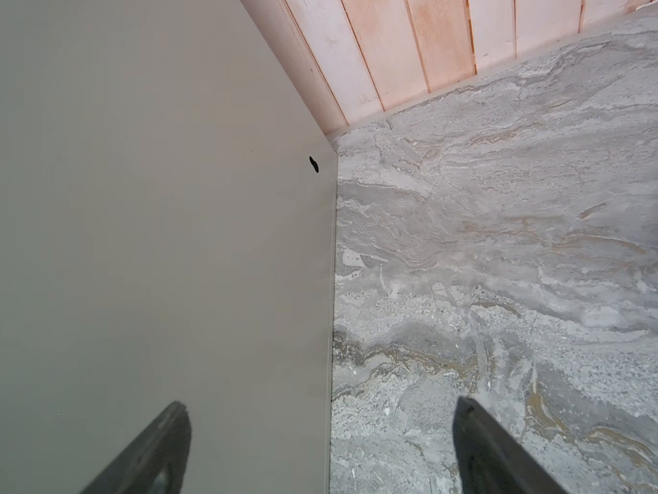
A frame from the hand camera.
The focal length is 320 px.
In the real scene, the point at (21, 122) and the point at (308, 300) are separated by 251 mm, point to point.
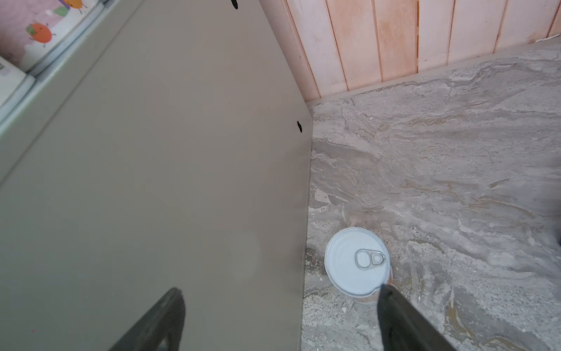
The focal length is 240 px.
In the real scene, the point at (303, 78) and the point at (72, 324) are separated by 525 mm, point to point.
